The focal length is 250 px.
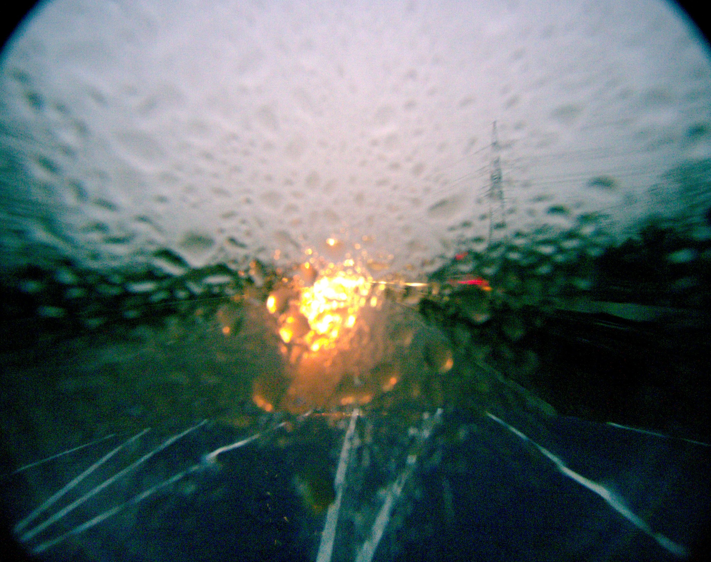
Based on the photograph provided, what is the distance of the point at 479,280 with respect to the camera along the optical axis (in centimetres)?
2425

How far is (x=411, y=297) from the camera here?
17323 mm

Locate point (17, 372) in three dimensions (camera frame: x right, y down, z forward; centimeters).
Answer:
(-1008, 263, 742)

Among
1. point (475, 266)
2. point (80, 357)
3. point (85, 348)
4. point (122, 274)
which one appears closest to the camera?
point (80, 357)

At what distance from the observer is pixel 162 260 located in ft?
118

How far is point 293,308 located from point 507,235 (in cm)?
5838

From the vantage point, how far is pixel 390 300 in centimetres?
1893

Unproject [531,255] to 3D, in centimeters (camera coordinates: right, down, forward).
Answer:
(4096, -654, 5860)

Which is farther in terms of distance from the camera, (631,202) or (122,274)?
(631,202)

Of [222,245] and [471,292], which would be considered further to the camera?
[222,245]

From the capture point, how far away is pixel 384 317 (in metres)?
10.7

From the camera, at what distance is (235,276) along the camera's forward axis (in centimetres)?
3941

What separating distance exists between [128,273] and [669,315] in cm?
4091

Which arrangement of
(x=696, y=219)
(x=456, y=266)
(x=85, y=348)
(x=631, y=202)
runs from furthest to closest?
(x=456, y=266) → (x=631, y=202) → (x=85, y=348) → (x=696, y=219)

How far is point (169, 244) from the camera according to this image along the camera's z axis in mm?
36103

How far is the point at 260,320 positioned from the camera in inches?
450

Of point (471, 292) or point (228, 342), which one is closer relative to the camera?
point (228, 342)

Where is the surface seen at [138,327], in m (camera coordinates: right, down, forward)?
(-9.44, 1.89, 10.82)

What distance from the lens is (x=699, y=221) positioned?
1.76m

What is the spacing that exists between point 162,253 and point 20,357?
3574 cm

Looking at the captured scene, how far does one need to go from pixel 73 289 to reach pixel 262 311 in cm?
2662

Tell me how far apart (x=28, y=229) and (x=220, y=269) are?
23929 mm

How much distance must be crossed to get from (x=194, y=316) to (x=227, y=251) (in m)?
28.0
